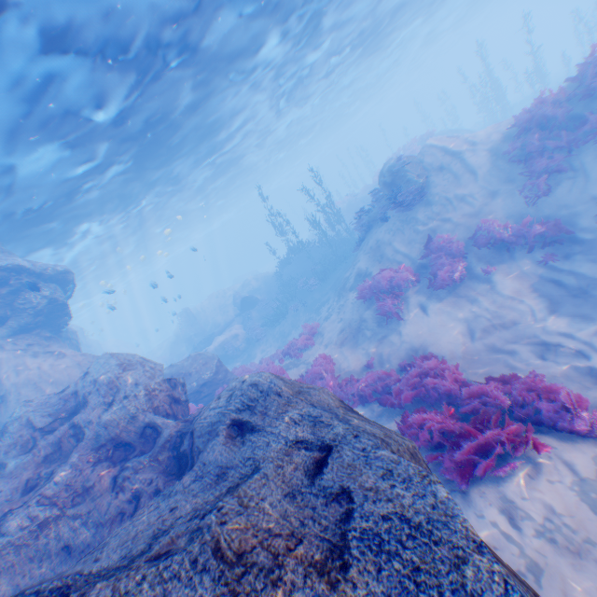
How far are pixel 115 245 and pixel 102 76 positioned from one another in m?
22.6

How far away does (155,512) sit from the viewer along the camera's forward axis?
4.52 m

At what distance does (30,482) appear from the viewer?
7.03 m

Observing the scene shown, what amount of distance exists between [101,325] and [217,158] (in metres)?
53.7

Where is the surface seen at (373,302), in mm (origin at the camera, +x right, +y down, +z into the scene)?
(3243, 181, 12891)

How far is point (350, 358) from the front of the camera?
11672mm

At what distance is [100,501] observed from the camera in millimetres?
6379

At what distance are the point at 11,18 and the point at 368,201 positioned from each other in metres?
27.4

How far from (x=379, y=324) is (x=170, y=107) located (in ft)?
45.7

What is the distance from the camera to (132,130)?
45.5ft

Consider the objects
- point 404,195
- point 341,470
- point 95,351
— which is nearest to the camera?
point 341,470

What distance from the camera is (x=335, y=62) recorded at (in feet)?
76.2

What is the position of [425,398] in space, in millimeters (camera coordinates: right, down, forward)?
(3108, 2447, 7285)

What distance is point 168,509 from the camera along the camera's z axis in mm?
4355

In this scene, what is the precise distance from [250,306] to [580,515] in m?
24.4

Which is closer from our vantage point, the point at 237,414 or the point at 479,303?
the point at 237,414

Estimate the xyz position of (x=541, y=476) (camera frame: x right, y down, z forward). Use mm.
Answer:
(3631, 2656, 4461)

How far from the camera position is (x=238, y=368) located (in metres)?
16.7

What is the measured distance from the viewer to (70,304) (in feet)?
135

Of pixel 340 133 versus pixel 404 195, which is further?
pixel 340 133

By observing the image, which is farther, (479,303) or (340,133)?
(340,133)

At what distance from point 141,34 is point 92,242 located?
19.1 meters

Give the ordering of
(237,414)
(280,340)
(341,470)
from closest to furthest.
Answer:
(341,470)
(237,414)
(280,340)
